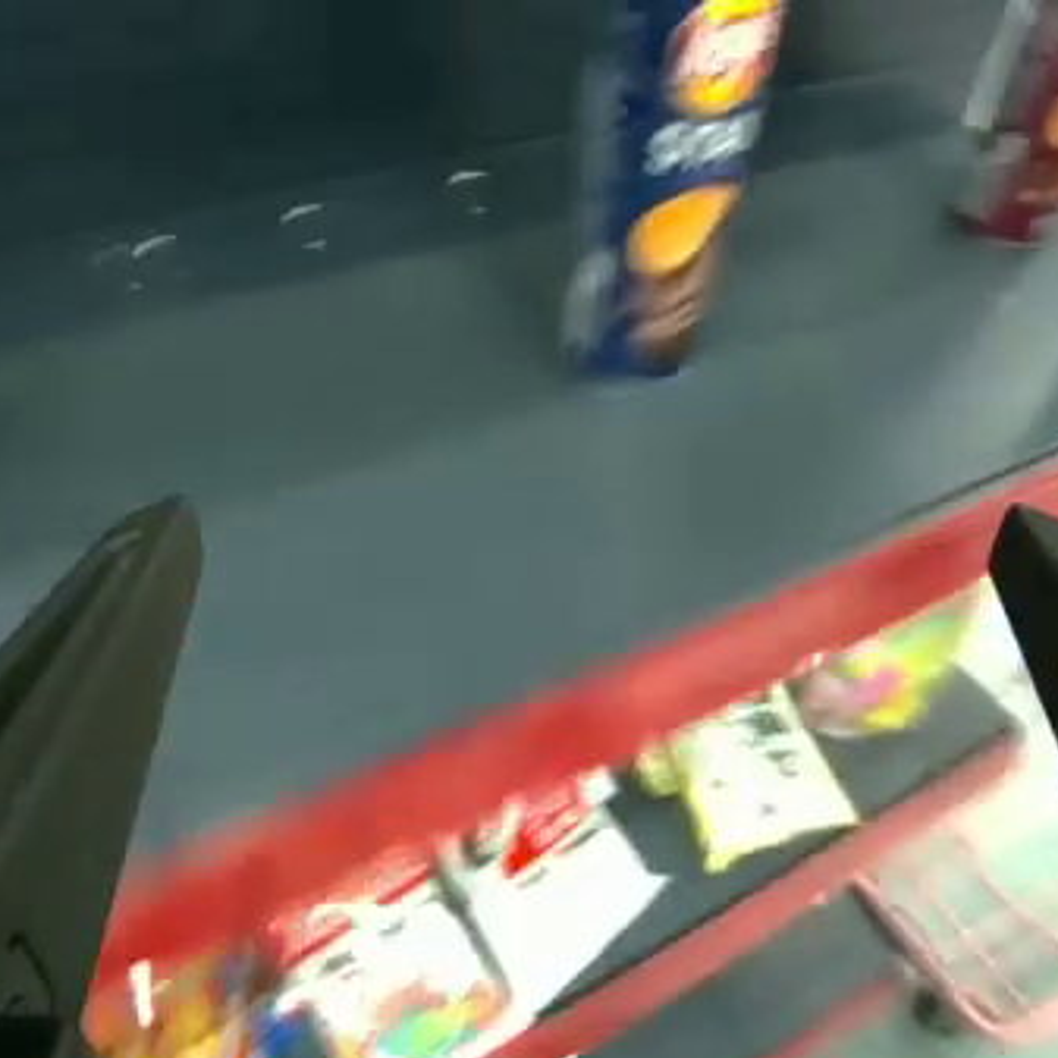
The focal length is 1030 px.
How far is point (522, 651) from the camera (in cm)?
37.5
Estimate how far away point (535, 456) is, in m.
0.450
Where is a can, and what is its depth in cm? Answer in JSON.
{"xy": [676, 73], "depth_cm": 39.7}
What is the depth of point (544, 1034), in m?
0.693
